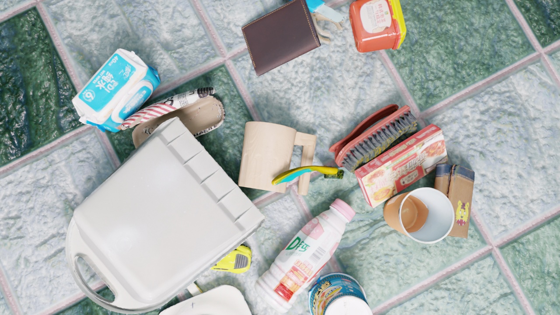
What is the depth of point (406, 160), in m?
0.643
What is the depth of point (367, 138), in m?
0.636
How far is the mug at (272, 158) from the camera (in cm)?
65.5
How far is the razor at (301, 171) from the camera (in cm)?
63.1
